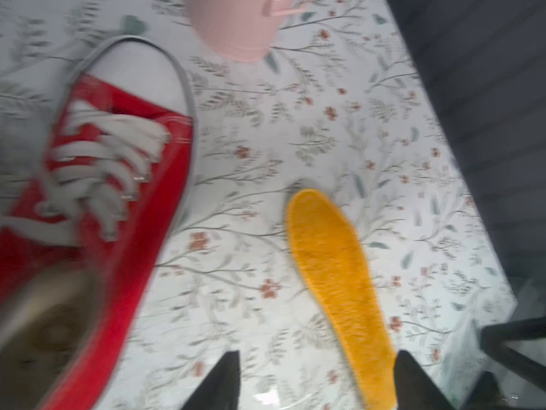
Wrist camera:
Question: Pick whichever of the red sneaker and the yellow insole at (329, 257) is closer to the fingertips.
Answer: The red sneaker

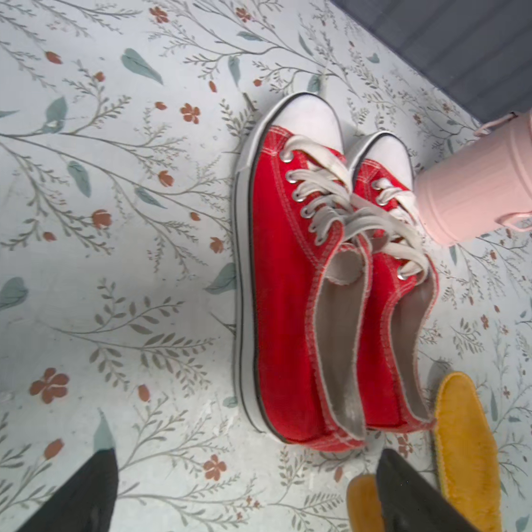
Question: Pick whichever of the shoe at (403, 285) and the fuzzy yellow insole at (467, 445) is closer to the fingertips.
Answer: The shoe

